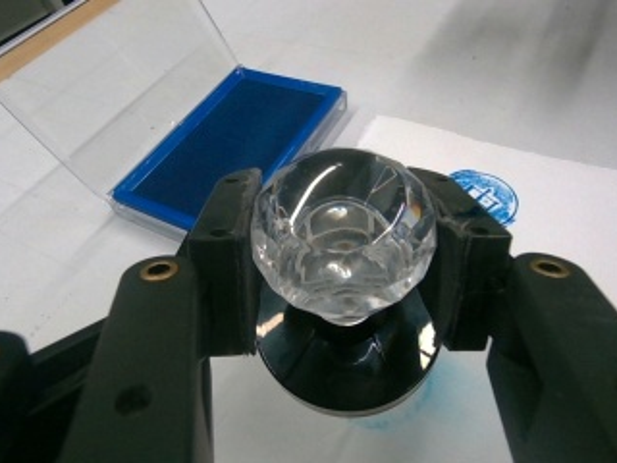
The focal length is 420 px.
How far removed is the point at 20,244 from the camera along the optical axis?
0.245 metres

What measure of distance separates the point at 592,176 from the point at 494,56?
12.3cm

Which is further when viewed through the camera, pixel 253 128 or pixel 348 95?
pixel 348 95

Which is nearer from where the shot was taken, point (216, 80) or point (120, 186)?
point (120, 186)

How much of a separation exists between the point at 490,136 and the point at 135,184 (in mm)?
211

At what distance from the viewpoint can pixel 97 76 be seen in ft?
0.865

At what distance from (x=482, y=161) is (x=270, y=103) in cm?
13.6

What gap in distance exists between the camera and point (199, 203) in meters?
0.226

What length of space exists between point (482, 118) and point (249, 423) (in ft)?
0.716

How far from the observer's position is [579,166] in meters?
0.227

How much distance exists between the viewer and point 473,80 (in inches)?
11.17

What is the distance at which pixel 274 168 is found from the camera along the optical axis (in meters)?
0.233

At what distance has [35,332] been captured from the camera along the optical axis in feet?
0.678

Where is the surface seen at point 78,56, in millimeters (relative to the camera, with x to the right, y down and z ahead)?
(-132, -100, 238)

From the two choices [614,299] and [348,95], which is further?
[348,95]

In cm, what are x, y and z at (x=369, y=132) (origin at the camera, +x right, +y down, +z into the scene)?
(3.8, -6.3, 26.5)

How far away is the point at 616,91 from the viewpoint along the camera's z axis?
0.850 feet
